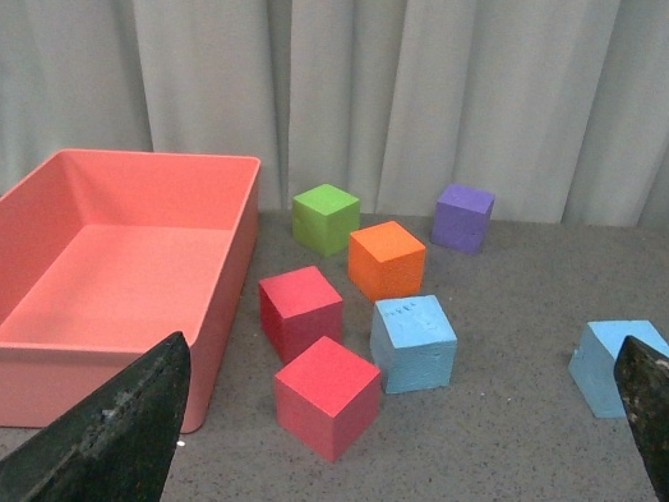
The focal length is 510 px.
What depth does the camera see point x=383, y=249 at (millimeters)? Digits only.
537
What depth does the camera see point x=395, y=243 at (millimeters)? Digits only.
546
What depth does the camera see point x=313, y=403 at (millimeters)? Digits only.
368
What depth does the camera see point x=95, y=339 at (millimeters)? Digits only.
499
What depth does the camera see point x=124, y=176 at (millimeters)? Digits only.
638
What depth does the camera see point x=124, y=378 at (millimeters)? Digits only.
83
